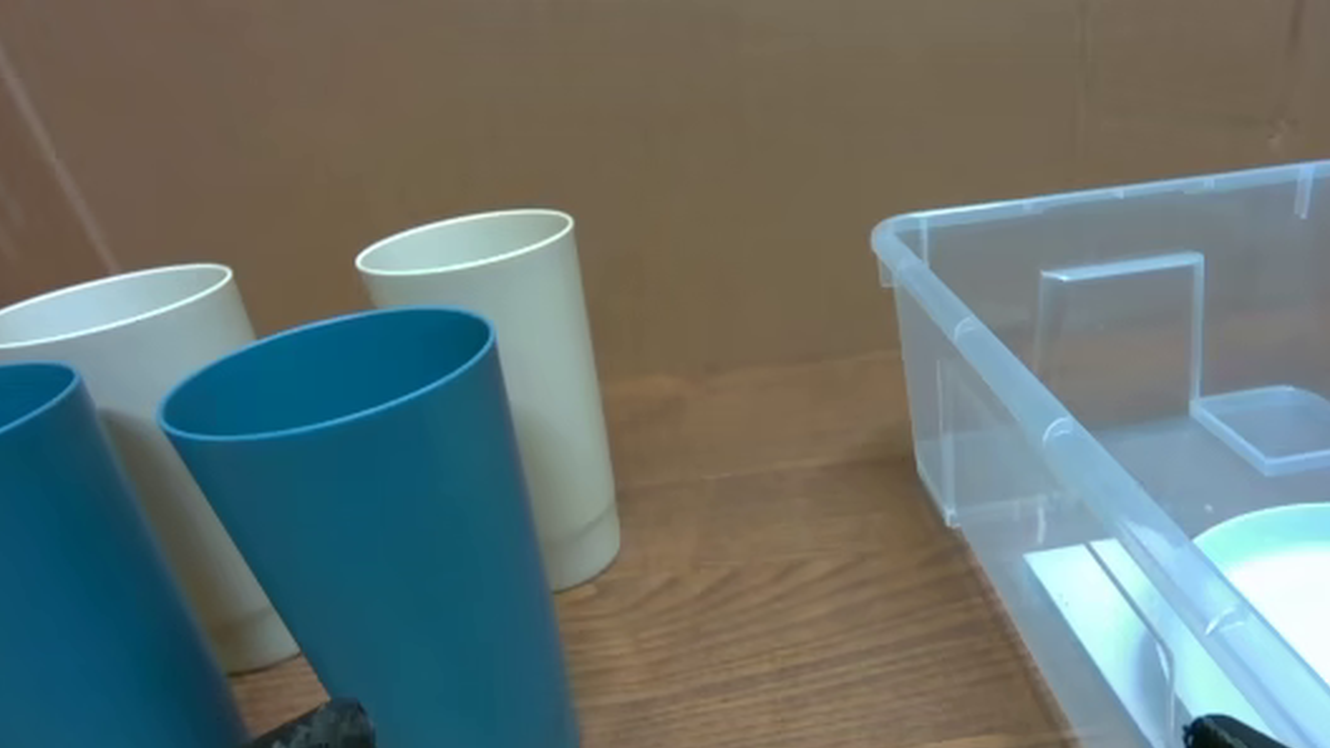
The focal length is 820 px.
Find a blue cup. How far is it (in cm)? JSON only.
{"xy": [336, 426], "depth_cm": 19.9}
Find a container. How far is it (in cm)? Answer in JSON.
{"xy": [1248, 363], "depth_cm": 46.9}
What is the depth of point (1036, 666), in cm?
32.1
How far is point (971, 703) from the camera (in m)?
0.313
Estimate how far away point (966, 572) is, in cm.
38.1
